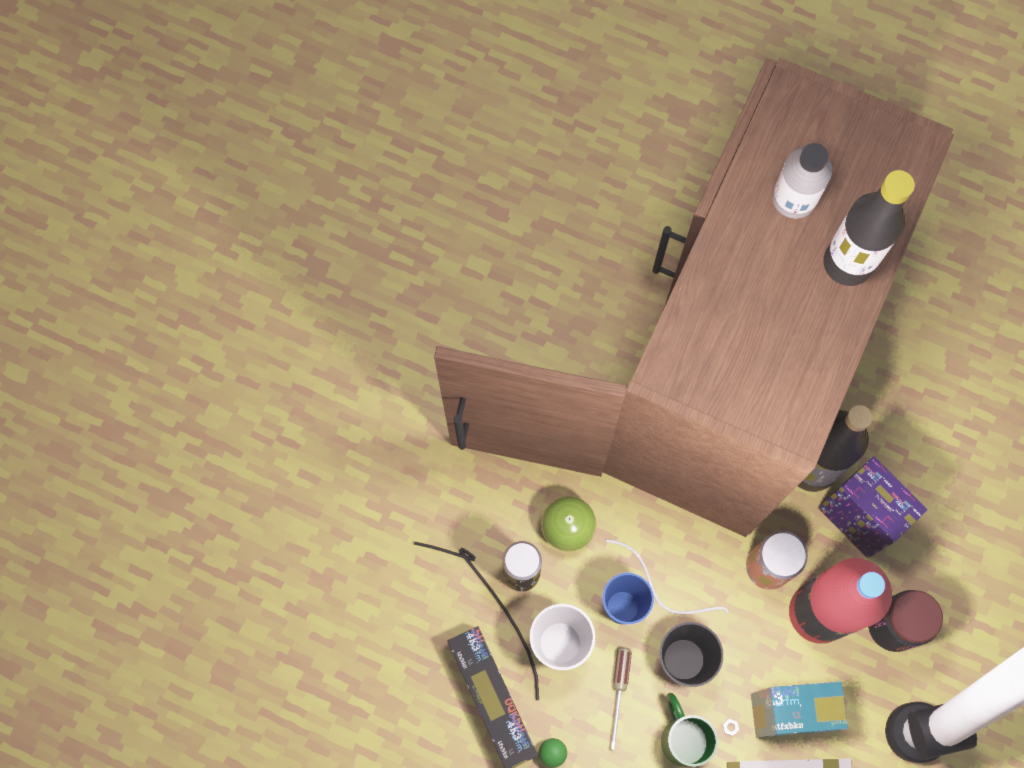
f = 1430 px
The breadth of the can at (776, 560) is about 0.2 feet.
The picture puts the can at (776, 560) at a depth of 6.4 feet.
The real-world distance between the can at (776, 560) and the box at (492, 698) is approximately 1.4 feet.
The cup at (628, 598) is at a depth of 6.7 feet.
